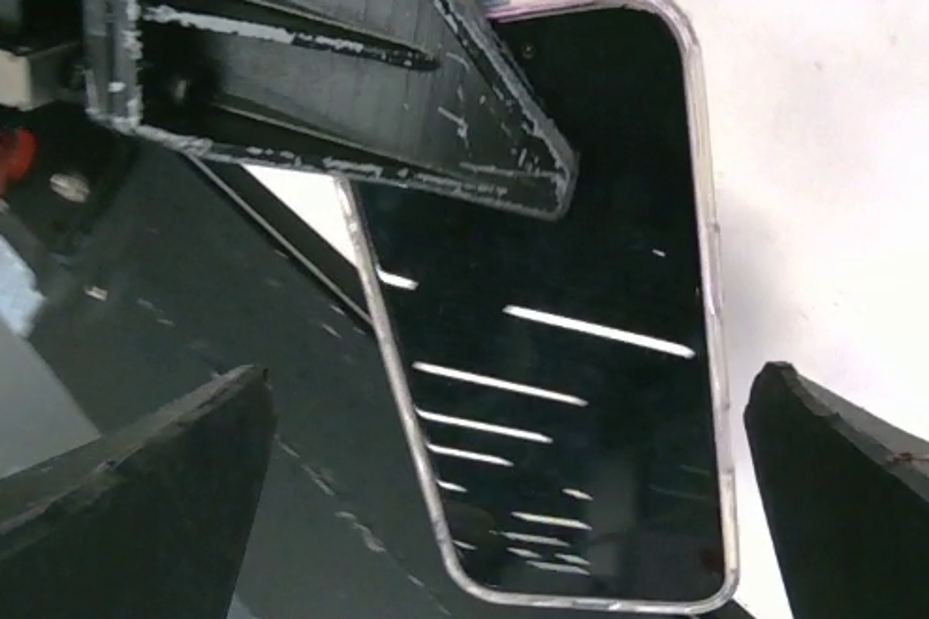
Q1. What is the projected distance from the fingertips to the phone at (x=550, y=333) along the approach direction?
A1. Approx. 2.2 centimetres.

